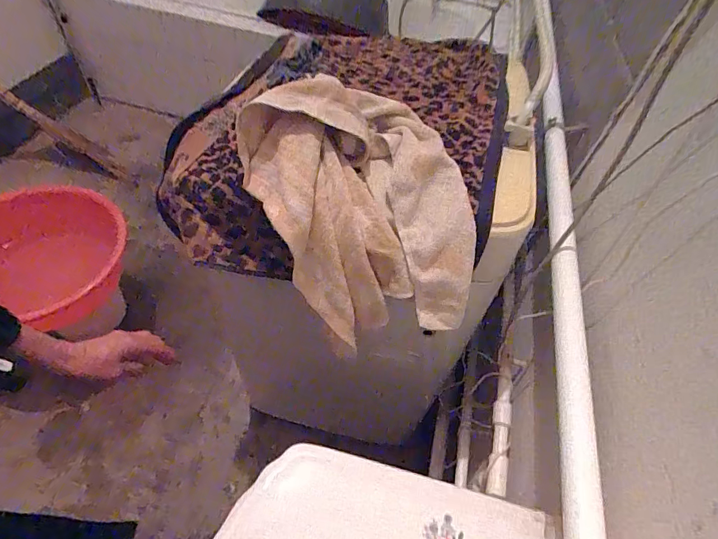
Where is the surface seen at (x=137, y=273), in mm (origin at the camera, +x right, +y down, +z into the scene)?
(-806, 13, 1504)

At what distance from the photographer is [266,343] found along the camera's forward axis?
1.518m

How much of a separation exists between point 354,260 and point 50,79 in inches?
78.00

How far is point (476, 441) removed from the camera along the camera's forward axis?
2.477 ft

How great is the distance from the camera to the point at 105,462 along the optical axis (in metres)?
1.041

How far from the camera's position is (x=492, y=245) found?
1.627ft

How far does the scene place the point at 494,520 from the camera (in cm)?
45.0

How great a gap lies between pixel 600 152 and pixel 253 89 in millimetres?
563

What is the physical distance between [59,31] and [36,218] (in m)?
0.781

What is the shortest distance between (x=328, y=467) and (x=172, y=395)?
0.886 m

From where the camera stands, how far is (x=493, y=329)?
0.703m

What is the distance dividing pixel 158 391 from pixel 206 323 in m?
0.366

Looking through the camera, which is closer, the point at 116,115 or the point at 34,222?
the point at 34,222

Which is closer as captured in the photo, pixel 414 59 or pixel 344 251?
pixel 344 251

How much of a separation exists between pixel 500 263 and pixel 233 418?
3.080ft

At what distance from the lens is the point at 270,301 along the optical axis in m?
1.452

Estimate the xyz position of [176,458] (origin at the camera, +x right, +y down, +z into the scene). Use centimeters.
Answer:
(-47.7, 49.4, 108.1)

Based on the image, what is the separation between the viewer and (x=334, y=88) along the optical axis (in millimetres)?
466

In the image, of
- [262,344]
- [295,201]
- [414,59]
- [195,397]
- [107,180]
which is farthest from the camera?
[107,180]

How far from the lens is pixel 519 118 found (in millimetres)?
572

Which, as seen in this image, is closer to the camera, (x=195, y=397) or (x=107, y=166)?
(x=195, y=397)

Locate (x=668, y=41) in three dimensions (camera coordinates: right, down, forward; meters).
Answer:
(0.392, -0.289, 0.524)

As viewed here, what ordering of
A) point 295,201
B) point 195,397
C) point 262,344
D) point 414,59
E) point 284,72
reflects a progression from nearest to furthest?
point 295,201
point 284,72
point 414,59
point 195,397
point 262,344
